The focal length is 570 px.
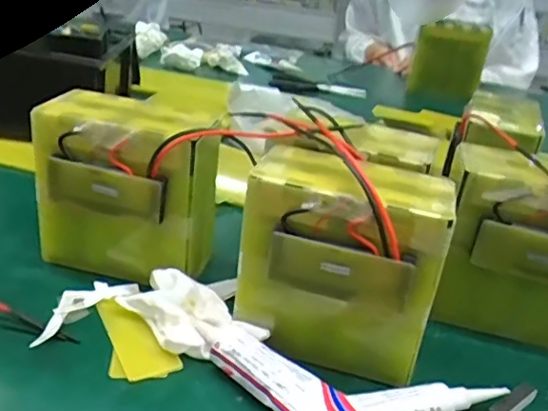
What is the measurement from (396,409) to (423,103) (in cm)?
83.2

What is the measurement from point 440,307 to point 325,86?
0.669m

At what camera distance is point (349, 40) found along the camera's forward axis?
1419 millimetres

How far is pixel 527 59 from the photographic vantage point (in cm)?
121.3

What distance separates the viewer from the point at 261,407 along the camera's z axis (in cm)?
38.5

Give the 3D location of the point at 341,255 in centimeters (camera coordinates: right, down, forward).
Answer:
(4.4, 3.3, 37.3)

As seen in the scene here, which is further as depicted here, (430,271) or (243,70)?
(243,70)

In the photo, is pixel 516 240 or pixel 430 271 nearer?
pixel 430 271

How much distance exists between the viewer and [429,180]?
0.410 metres

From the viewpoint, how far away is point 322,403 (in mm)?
365

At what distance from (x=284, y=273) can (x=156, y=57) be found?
872 mm

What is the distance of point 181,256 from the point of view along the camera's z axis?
479 mm

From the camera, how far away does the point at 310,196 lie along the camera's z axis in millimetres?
376

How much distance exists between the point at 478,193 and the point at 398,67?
811mm

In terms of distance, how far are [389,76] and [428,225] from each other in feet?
3.217

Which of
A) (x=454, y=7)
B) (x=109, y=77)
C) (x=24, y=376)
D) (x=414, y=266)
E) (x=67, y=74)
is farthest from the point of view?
(x=454, y=7)

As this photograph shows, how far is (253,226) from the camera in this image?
1.323 feet

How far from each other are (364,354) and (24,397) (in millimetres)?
253

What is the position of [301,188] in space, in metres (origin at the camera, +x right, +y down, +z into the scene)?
(0.018, -0.011, 0.376)

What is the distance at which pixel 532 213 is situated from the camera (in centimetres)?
43.3

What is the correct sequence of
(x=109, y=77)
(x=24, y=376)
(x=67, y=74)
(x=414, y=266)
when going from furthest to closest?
(x=109, y=77) → (x=67, y=74) → (x=24, y=376) → (x=414, y=266)

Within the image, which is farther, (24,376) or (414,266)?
(24,376)

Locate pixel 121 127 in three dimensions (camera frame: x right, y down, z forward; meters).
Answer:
(-0.118, -0.060, 0.441)
